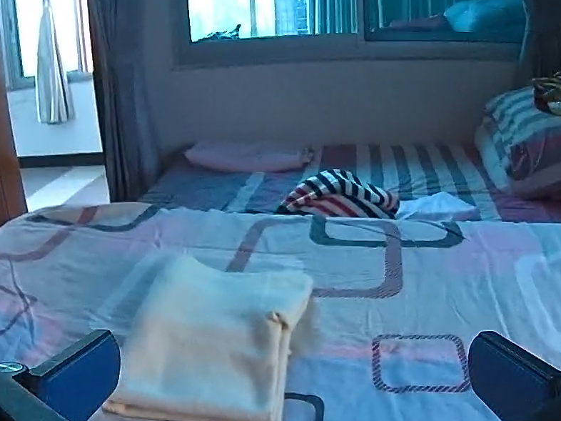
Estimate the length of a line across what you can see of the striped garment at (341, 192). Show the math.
Actual span ≈ 28.3 cm
Opposite edges: (291, 191), (396, 194)
Apparent span = √((396 - 291)² + (194 - 191)²) = 105 px
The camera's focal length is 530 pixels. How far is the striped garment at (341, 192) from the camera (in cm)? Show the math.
Depth = focal length × actual span / apparent span = 530 × 28.3 / 105 = 142.8 cm
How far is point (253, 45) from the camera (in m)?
2.32
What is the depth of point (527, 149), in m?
1.70
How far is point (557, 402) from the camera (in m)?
0.07
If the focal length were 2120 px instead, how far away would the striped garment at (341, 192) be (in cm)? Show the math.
Depth = focal length × actual span / apparent span = 2120 × 28.3 / 105 = 571.4 cm
